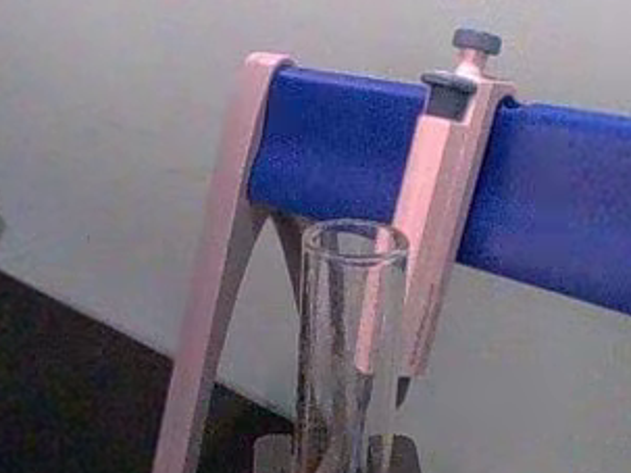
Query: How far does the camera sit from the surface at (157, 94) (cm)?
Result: roughly 62.9 centimeters
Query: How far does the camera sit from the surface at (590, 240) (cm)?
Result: roughly 29.8 centimeters
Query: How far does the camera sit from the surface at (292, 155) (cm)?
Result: roughly 38.9 centimeters
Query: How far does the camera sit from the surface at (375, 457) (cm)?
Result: roughly 13.7 centimeters
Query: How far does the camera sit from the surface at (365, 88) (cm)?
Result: roughly 36.6 centimeters
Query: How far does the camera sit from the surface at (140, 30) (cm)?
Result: roughly 62.5 centimeters
